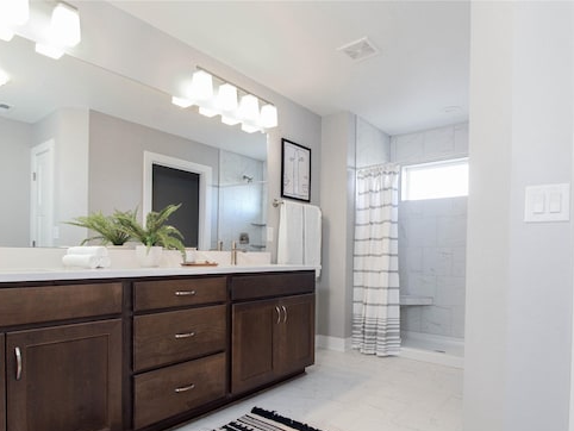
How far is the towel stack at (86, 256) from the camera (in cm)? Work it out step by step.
Edge pixels: (61, 259), (110, 259)
Real size ≈ 23.6 cm
Size in pixels = 110 − 61 = 49 px
Focal length ≈ 350 px
Depth = focal length × real size / size in pixels = 350 × 23.6 / 49 = 168.6 cm
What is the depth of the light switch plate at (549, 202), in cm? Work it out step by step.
Edge pixels: (524, 202), (569, 202)
Real size ≈ 14.8 cm
Size in pixels = 569 − 524 = 45 px
Depth = focal length × real size / size in pixels = 350 × 14.8 / 45 = 115.1 cm
